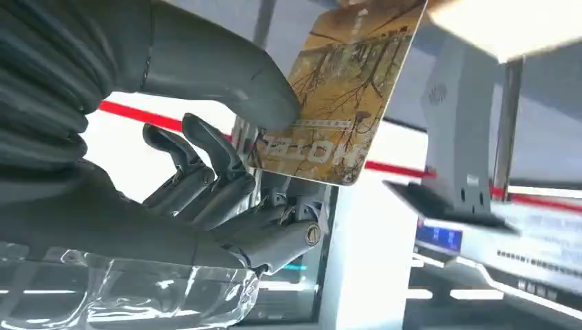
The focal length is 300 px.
Q: The spot at [530, 295] or the spot at [390, 238]: which one is farther away from the camera?
A: the spot at [530, 295]
Q: i need the depth for the spot at [539, 225]
A: 561 cm
Q: depth of the spot at [355, 217]
A: 309 cm
